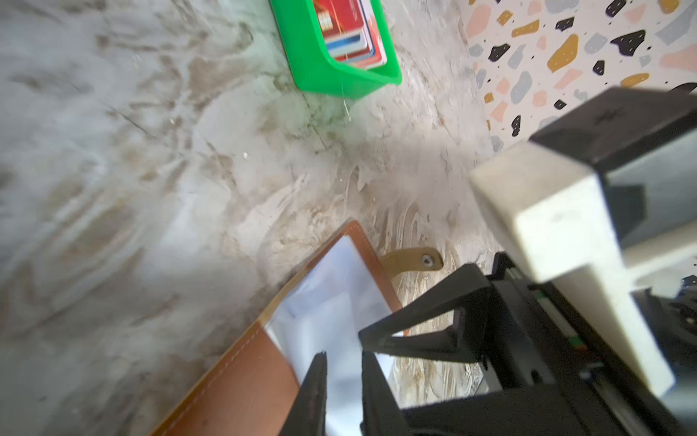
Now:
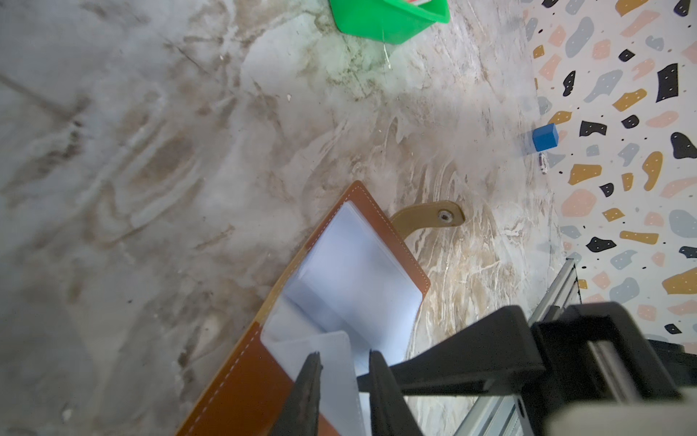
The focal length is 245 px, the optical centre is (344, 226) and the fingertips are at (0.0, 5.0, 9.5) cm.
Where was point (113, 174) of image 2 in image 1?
[33, 253]
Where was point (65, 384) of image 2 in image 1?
out of view
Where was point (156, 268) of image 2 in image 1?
[81, 354]
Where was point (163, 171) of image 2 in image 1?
[96, 244]
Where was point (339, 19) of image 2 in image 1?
[298, 79]
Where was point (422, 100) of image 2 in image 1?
[383, 147]
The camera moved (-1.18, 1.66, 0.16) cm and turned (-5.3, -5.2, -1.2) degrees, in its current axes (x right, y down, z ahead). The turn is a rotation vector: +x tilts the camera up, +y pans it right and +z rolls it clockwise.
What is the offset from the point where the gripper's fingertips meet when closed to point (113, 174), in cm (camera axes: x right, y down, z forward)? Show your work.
Match in image 1: (33, 253)
Lens distortion: small, but non-square pixels can throw off triangulation
Depth ≈ 9.2 cm
Right of the camera ≈ -8.7 cm
Down from the camera ≈ -1.8 cm
Offset = (right, down, depth) - fingertips = (-8.7, -1.8, 9.2) - (0.0, 5.0, 9.5) = (-8.7, -6.8, -0.3) cm
Between the fingers? no
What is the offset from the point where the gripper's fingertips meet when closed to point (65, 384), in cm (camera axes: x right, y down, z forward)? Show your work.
Match in image 1: out of view, so can't triangulate
Depth ≈ 8.0 cm
Right of the camera ≈ -9.2 cm
Down from the camera ≈ 4.8 cm
Offset = (right, down, depth) - fingertips = (-9.2, 4.8, 8.0) - (0.0, 5.0, 9.5) = (-9.2, -0.2, -1.5) cm
Between the fingers? no
